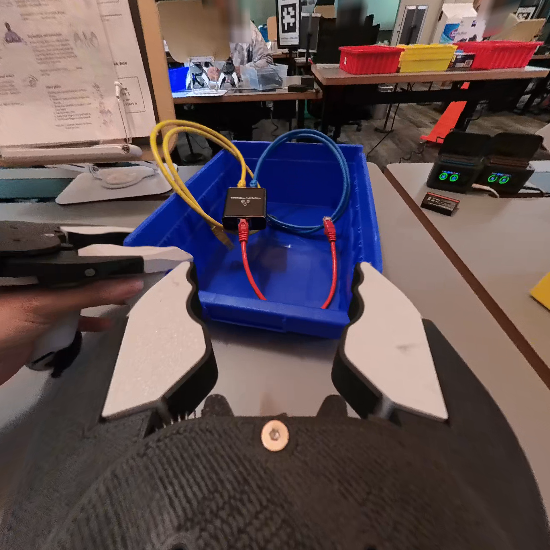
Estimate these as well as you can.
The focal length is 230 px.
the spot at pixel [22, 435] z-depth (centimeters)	18.8
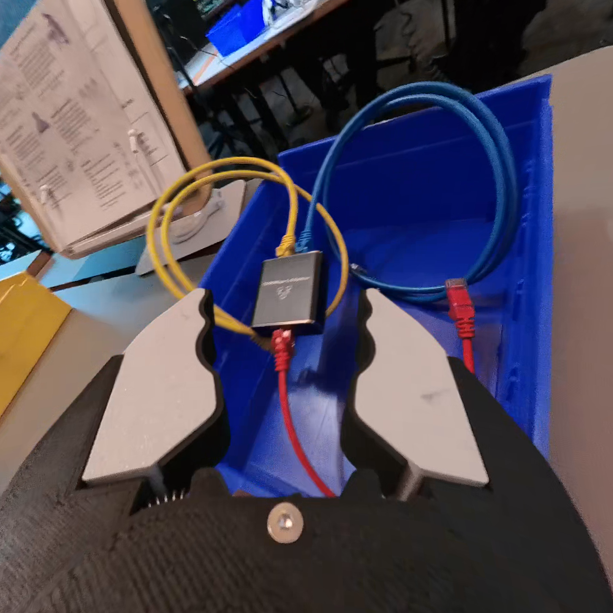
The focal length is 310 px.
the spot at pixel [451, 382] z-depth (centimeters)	8.4
